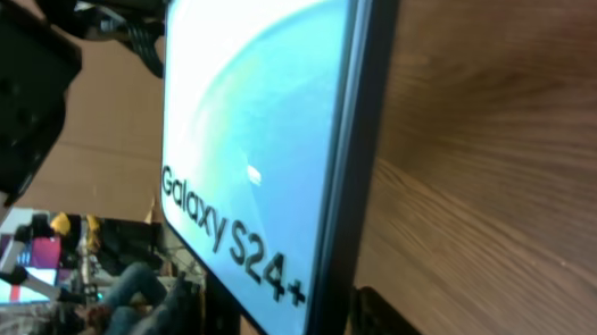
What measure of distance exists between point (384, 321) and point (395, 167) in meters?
0.36

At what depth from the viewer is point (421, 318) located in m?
0.36

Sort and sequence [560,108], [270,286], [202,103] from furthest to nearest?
[560,108] > [202,103] > [270,286]

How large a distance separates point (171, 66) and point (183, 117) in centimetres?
1.7

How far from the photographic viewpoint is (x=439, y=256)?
358 mm

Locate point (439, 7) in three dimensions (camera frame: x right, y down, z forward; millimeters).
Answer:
(152, -173, 403)

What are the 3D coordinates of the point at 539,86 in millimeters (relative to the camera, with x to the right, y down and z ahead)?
(197, -66, 308)

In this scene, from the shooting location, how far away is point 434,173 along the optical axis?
0.38 metres

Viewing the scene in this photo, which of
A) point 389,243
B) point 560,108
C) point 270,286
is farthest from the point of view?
point 389,243

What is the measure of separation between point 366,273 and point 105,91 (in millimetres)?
607

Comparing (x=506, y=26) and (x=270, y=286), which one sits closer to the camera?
(x=270, y=286)

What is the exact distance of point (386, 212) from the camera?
420 millimetres

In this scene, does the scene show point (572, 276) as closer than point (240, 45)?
No

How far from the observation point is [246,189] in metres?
0.07

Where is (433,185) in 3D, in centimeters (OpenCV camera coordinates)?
(13.5, 1.8, 37.4)

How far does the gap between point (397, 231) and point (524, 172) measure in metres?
0.14

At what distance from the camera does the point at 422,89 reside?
1.325ft

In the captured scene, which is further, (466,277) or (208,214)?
(466,277)

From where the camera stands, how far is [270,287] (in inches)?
2.47

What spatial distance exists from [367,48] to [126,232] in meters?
3.72

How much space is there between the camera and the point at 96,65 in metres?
0.69

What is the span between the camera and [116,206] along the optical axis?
0.81 m

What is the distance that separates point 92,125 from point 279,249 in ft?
2.59
